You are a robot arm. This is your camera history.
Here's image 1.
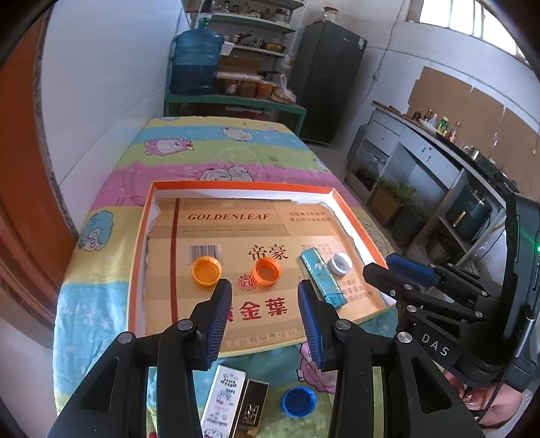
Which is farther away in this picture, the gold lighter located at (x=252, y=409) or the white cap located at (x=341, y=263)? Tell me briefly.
My answer is the white cap.
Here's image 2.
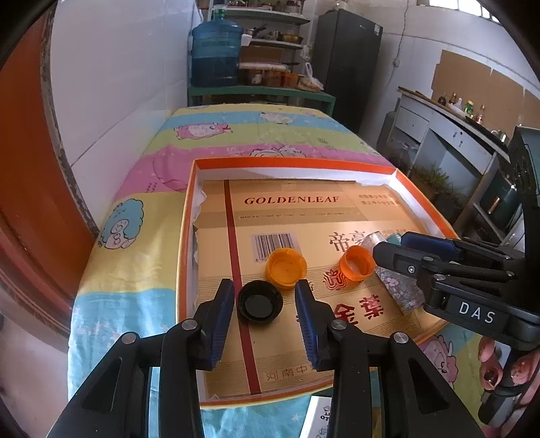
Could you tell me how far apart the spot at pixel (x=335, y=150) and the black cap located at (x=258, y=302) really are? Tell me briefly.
It's about 0.341 metres.
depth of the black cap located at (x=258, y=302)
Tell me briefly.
0.136 metres or so.
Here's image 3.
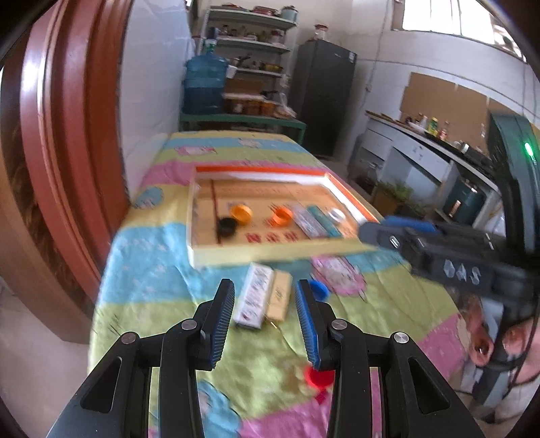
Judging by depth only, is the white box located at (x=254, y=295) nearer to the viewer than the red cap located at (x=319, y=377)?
no
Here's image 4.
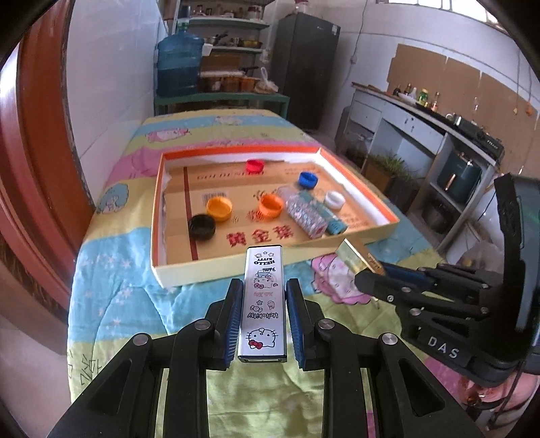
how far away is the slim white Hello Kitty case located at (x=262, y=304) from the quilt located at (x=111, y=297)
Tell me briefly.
The distance is about 0.152 metres.
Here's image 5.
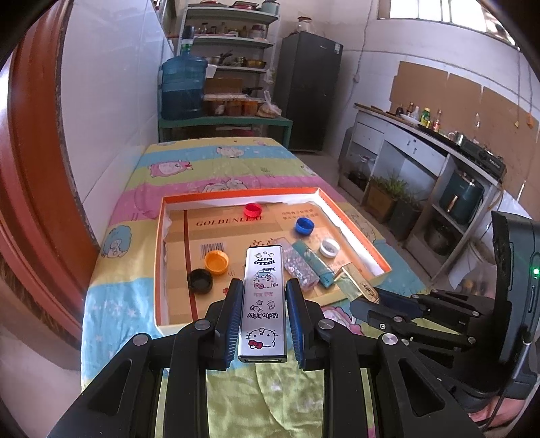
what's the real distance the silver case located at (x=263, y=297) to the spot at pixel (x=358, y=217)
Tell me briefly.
0.361 metres or so.
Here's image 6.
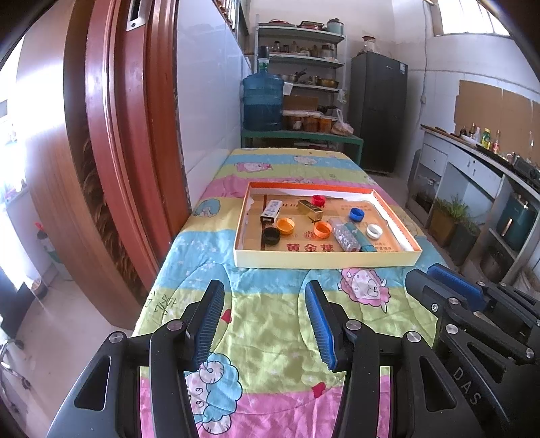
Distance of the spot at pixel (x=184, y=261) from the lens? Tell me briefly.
It's 0.295 metres away.
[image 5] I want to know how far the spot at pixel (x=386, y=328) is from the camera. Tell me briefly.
Roughly 0.123 metres from the viewpoint.
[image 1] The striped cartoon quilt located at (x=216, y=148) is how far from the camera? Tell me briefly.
About 0.444 metres from the camera.
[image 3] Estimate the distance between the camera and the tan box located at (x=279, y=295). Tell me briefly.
That's 0.205 metres.
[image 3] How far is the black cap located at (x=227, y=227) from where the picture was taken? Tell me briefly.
Around 0.278 metres.
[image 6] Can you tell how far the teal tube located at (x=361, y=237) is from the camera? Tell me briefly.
Depth: 0.327 metres.
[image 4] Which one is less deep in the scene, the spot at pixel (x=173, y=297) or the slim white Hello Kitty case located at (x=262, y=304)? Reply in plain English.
Should be the slim white Hello Kitty case located at (x=262, y=304).
